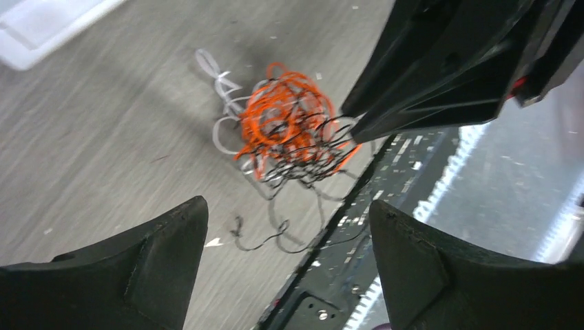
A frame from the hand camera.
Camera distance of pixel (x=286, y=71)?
About 278 mm.
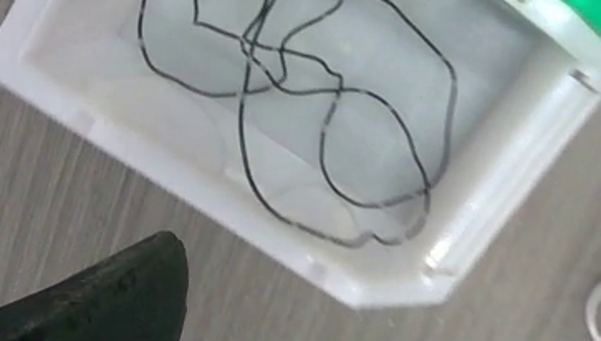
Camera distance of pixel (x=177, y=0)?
About 291 mm.
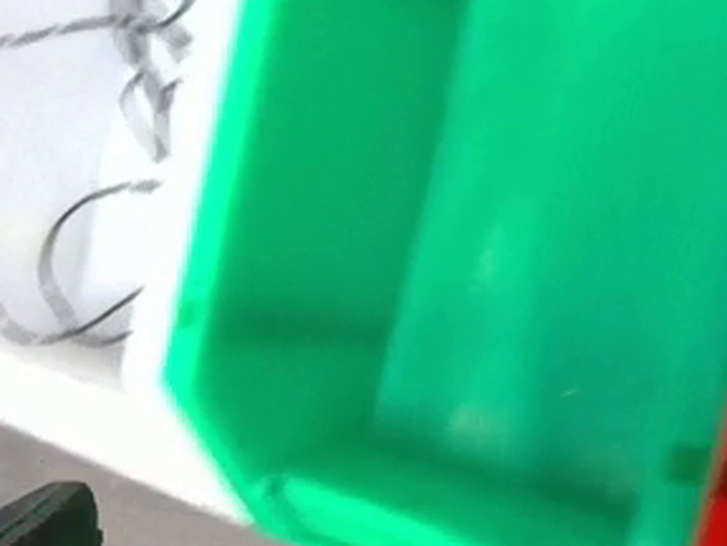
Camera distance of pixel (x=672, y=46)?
About 264 mm.
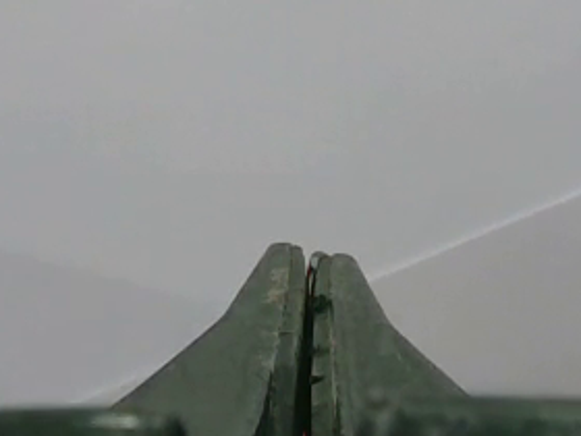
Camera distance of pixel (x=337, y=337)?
About 105 mm.
